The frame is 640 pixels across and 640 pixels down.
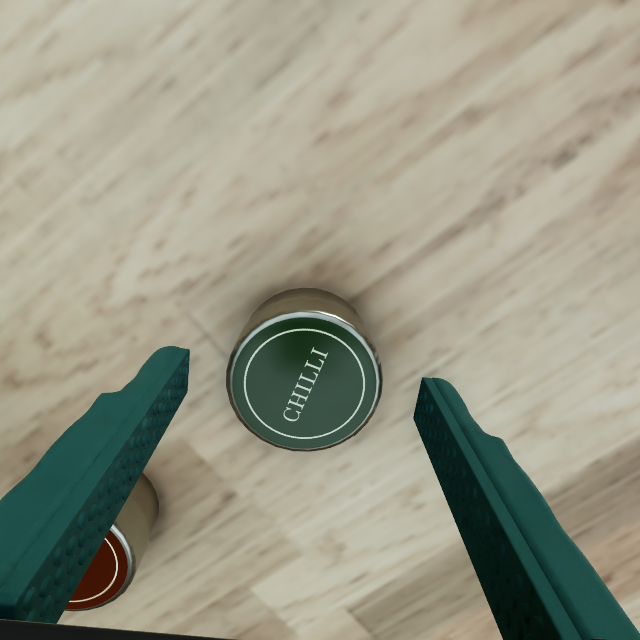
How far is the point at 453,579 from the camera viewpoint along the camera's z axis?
0.777 ft

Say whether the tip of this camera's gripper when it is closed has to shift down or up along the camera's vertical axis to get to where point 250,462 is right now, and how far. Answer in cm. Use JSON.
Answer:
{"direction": "down", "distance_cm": 4.2}

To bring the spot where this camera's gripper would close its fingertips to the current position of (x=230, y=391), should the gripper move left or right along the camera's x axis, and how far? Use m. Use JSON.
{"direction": "left", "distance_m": 0.026}

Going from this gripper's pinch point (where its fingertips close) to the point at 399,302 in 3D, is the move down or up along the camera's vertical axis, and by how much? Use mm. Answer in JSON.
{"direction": "up", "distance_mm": 30}

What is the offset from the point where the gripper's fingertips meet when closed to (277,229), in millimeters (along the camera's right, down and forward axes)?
(-11, -58, 16)

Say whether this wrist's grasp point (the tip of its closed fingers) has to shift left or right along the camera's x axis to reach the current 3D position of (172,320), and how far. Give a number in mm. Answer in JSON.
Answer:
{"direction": "left", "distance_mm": 55}

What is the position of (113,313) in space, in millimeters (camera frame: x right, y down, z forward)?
(-84, -3, 192)

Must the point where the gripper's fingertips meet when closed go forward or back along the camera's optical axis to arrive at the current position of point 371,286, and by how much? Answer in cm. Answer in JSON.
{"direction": "forward", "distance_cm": 2.3}

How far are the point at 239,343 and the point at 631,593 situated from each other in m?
0.243

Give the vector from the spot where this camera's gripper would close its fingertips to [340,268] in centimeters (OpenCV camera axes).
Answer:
(1.4, -4.3, 2.1)

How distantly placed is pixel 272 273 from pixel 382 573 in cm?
16.1

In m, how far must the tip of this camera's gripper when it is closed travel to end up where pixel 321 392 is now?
0.007

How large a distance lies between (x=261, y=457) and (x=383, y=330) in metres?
0.081

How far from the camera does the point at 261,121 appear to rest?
0.170 metres

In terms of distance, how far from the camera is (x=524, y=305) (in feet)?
0.634

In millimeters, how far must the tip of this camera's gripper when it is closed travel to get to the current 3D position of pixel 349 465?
68

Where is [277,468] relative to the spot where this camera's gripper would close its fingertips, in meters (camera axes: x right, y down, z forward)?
(-0.014, 0.045, 0.049)

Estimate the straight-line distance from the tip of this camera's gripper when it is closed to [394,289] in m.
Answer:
0.055

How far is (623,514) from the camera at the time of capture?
226 millimetres

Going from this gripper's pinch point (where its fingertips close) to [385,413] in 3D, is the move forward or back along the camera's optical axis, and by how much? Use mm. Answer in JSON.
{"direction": "forward", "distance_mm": 41}
